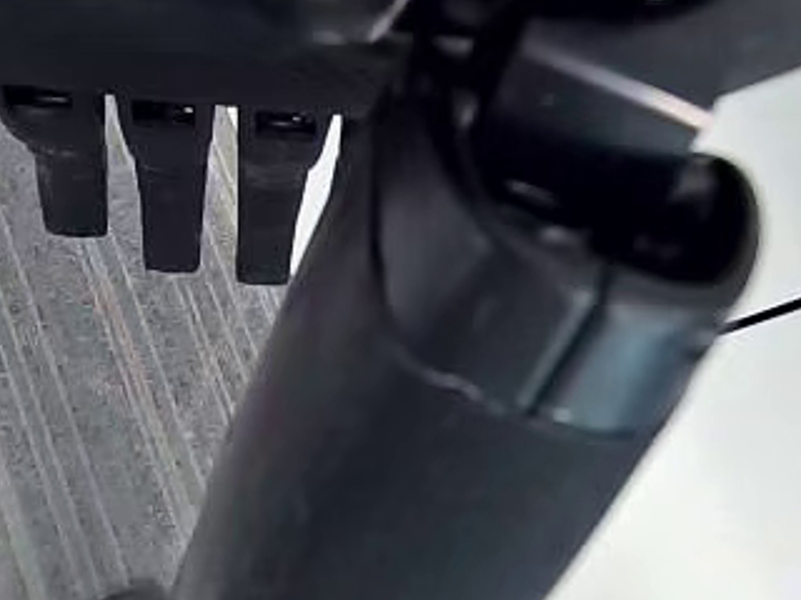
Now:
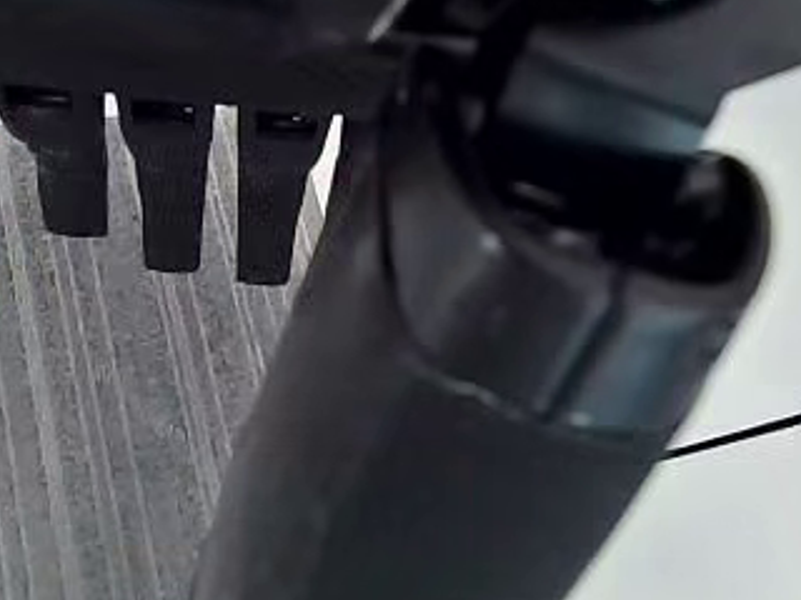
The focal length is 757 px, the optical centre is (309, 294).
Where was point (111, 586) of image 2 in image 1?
[66, 549]
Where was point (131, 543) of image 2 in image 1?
[82, 505]
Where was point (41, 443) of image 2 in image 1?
out of view
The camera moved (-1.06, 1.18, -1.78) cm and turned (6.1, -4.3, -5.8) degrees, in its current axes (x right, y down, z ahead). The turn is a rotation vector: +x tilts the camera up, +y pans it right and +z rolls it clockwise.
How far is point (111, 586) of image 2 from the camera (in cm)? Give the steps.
Match in image 1: (66, 549)
Lens distortion: small
With the camera's turn undone = (66, 549) rotated by (-6.1, 4.3, 5.8) degrees = (90, 611)
Disparity in y = 611 - 586 = 25 px
Pixels from centre = 611 - 294 = 317 px
Depth = (focal length · move down - pixels from centre · move ahead) / disparity = (757 · 1.18 - 317 · (-1.78)) / 25 = (893.26 - (-564.26)) / 25 = 1457.52 / 25 = 58.3 cm
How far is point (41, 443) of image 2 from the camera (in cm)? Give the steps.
Match in image 1: out of view, so can't triangulate
Depth by eye ≈ 60.5 cm
